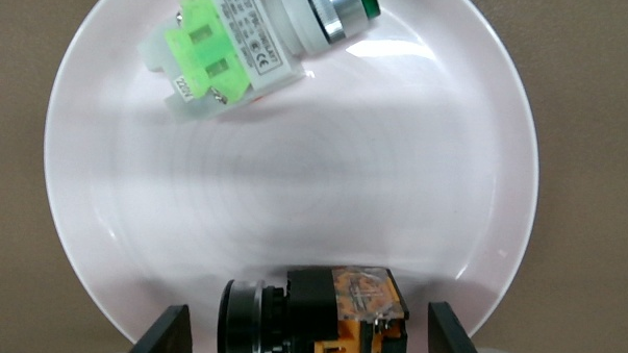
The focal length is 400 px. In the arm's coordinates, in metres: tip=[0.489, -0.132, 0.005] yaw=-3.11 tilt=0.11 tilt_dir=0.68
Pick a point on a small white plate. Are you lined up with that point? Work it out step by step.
Small white plate: at (394, 159)
Spot straight below the gripper: (309, 310)
Error right in the image ≈ 0.035 m
Error up in the image ≈ 0.060 m
Image right, in the arm's axes = (cos(yaw), sin(yaw)) = (cos(-3.11), sin(-3.11)) = (-1.000, -0.032)
Image up, in the arm's axes = (-sin(yaw), cos(yaw)) = (0.032, -1.000)
Move = error right · image right + error up · image up = 0.035 · (-1.000, -0.032) + 0.060 · (0.032, -1.000) = (-0.033, -0.061) m
Goal = tip + move = (0.489, -0.132) + (-0.033, -0.061) = (0.456, -0.193) m
Length of the move = √((-0.033)² + (-0.061)²) = 0.069 m
Lined up (within 0.02 m)? 0.069 ≥ 0.02, so no
